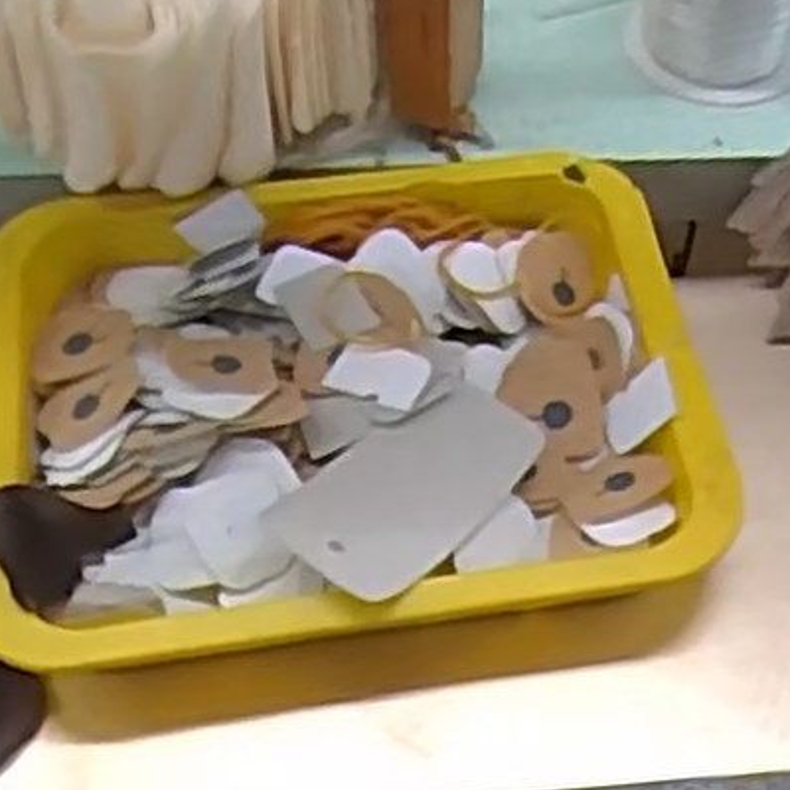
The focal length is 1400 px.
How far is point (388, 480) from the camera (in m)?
0.477
